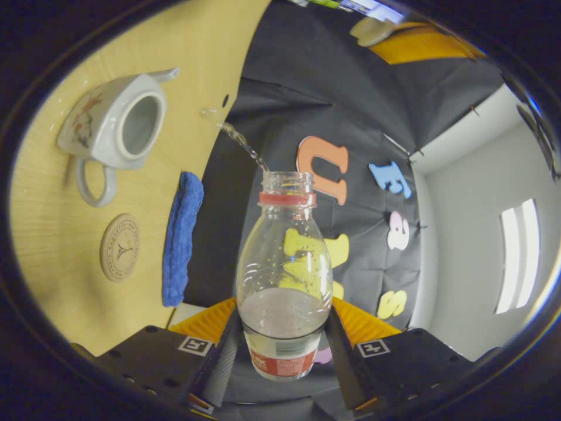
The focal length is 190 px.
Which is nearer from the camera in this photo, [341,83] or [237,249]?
[237,249]

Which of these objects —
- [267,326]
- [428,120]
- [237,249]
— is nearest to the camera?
[267,326]

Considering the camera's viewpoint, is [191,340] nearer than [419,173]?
Yes

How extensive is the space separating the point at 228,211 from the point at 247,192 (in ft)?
0.35

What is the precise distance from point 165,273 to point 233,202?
0.39 metres

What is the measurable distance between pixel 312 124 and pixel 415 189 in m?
1.03

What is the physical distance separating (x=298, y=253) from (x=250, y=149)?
70.3cm

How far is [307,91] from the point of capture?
2.912ft

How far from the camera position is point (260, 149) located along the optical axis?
74.0 cm

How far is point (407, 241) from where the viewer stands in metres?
0.99

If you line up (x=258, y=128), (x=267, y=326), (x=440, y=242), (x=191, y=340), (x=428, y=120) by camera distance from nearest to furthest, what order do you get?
(x=191, y=340) < (x=267, y=326) < (x=258, y=128) < (x=428, y=120) < (x=440, y=242)

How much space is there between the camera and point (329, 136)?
927 mm

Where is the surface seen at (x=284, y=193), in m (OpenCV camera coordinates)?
(0.002, -0.010, 0.104)

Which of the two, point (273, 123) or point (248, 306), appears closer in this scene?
point (248, 306)

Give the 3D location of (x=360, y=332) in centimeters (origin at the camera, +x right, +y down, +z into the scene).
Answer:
(4.5, 8.0, 7.9)

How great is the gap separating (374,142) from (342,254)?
0.92 m

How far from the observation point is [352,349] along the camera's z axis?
0.209 feet

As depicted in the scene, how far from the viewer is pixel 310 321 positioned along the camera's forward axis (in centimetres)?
9.6

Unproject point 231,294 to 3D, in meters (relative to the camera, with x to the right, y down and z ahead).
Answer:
(-0.170, 0.325, 0.570)

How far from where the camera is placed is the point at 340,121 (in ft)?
3.31

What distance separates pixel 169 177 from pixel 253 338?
367 mm

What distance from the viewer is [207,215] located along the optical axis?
61.9 centimetres

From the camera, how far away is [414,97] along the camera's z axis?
815mm
